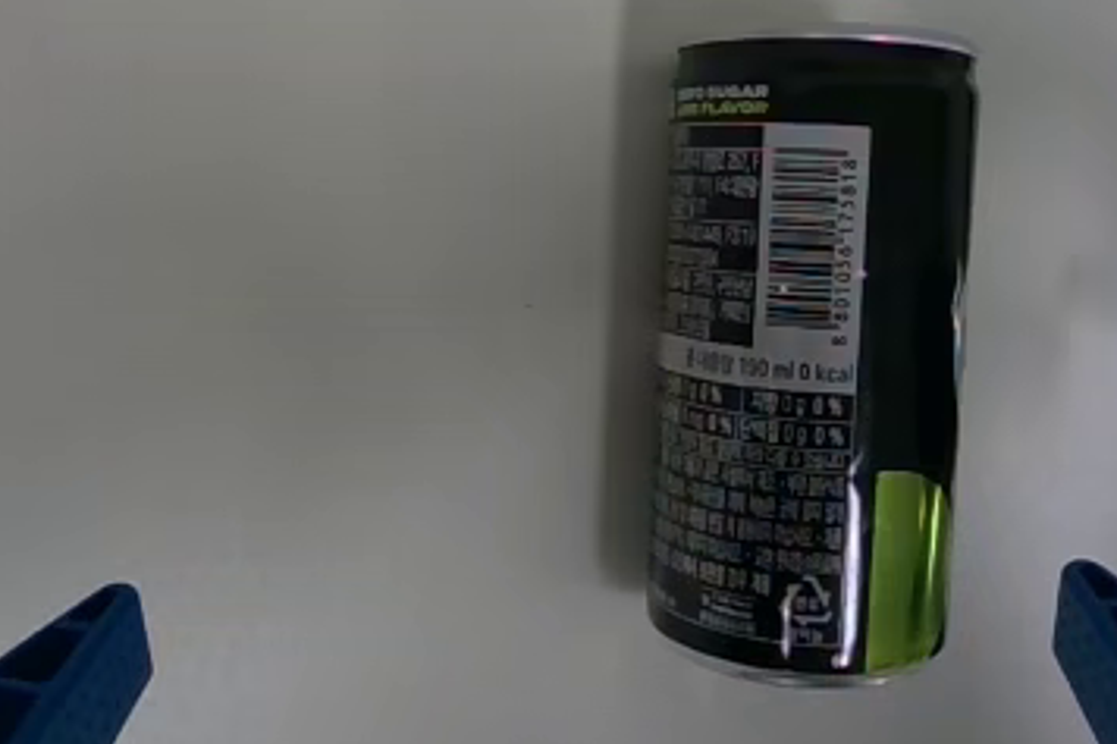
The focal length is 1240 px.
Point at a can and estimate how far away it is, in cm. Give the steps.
Position in the image: (807, 362)
Edge pixels: (790, 683), (829, 31)
Apparent size = sqrt((829 - 790)**2 + (683 - 31)**2) = 653 px
True size ~ 10.3 cm
Distance from the camera = focal length * true size / apparent size = 1240 * 10.3 / 653 = 19.6 cm
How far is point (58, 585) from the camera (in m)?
0.176
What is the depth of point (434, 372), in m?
0.209
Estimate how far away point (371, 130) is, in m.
0.200
